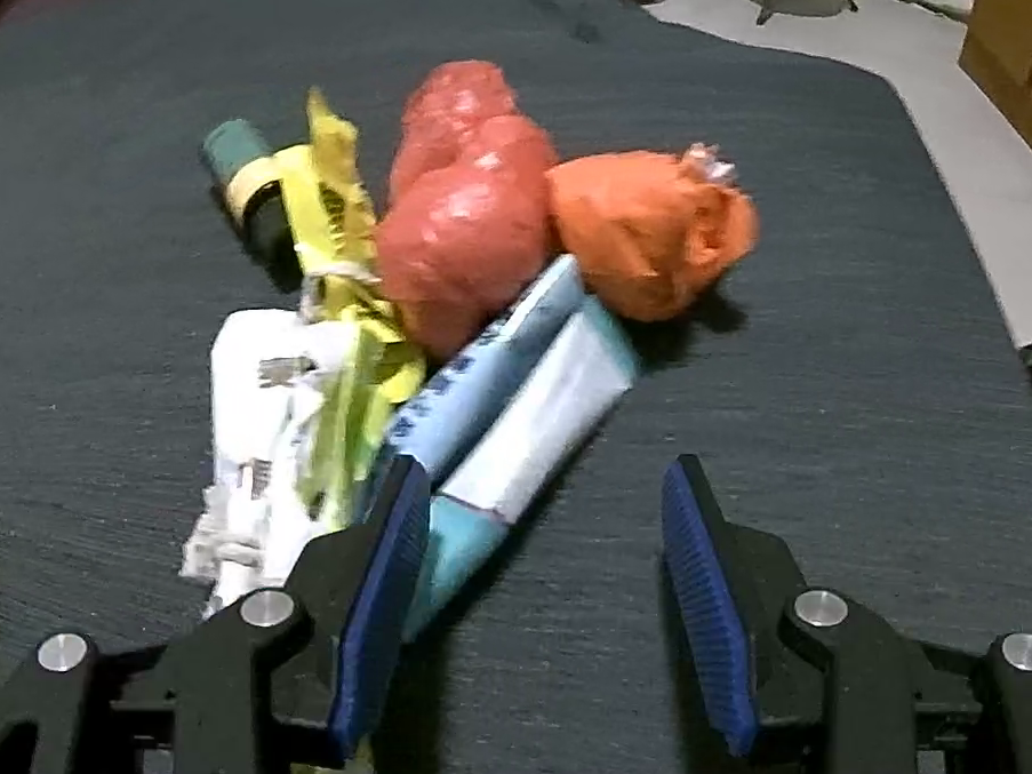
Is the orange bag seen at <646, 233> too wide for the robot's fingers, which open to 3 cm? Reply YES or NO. YES
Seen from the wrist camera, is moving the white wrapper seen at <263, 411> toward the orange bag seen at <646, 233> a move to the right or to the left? Right
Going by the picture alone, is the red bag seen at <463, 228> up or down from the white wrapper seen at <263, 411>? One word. Up
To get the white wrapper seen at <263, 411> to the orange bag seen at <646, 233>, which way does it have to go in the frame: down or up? Up
